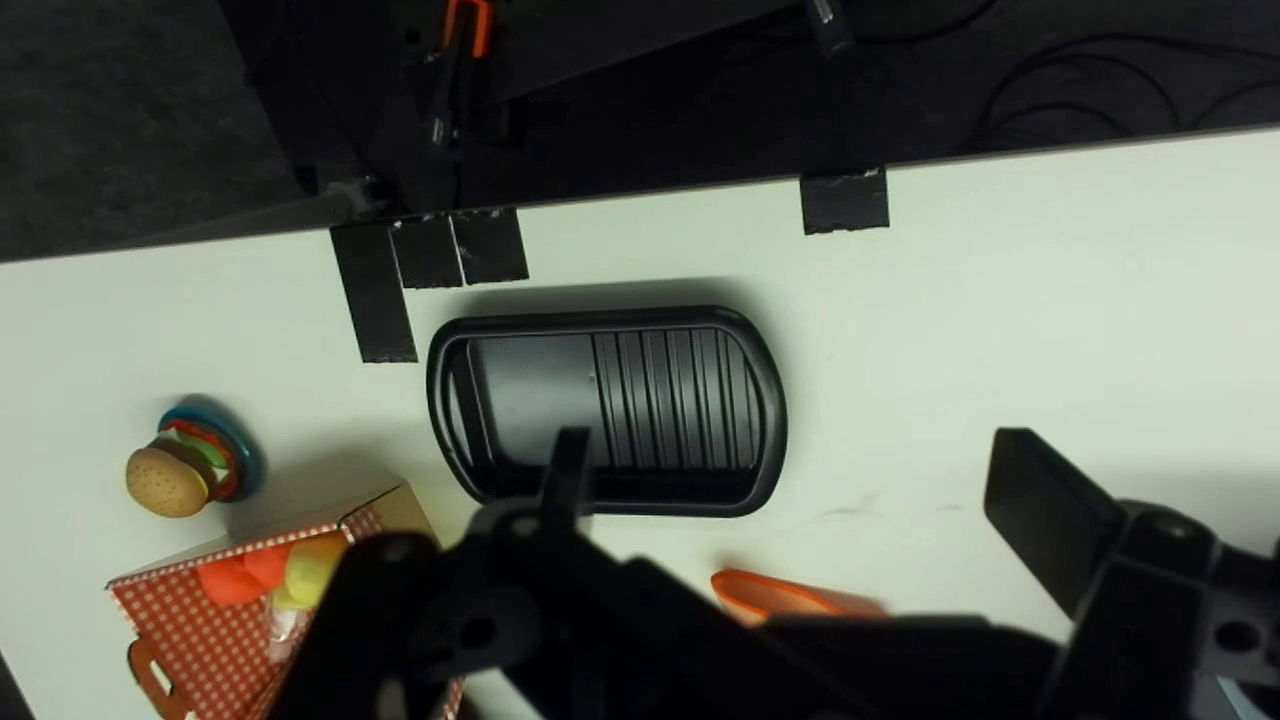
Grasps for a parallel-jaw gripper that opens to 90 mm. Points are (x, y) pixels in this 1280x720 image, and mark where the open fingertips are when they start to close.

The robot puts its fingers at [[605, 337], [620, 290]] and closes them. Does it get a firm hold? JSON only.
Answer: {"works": true}

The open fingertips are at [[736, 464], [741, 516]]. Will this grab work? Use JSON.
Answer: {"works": false, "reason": "off_balance"}

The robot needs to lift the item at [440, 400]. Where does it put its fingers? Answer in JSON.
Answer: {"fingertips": [[584, 288], [591, 343]]}

